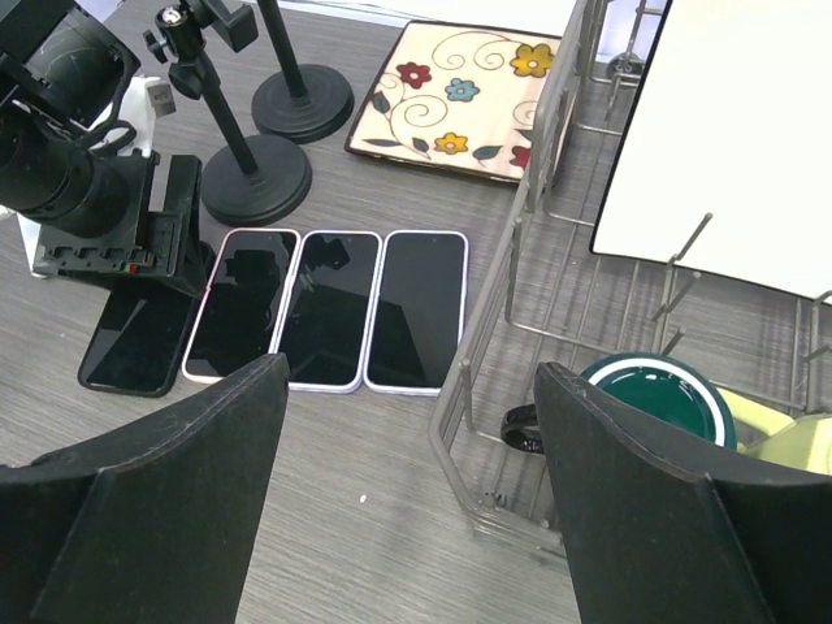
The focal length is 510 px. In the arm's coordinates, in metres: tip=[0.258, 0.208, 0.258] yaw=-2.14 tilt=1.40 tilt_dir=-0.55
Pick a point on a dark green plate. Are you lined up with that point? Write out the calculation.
Dark green plate: at (651, 382)
Going straight down, the gripper lands at: (433, 450)
Gap right in the image ≈ 0.110 m
Gap up in the image ≈ 0.040 m
Image right, in the arm's axes = (cos(yaw), sin(yaw)) = (cos(-2.14), sin(-2.14)) = (-0.539, -0.842)
Image up, in the arm's axes = (-sin(yaw), cos(yaw)) = (0.842, -0.539)
Move = gap right * image right + gap up * image up = 0.110 * (-0.539, -0.842) + 0.040 * (0.842, -0.539) = (-0.026, -0.114) m
Goal = tip + move = (0.258, 0.208) + (-0.026, -0.114) = (0.232, 0.094) m
Length of the move = sqrt((-0.026)^2 + (-0.114)^2) = 0.117 m
Lined up (within 0.02 m)? 0.117 >= 0.02, so no
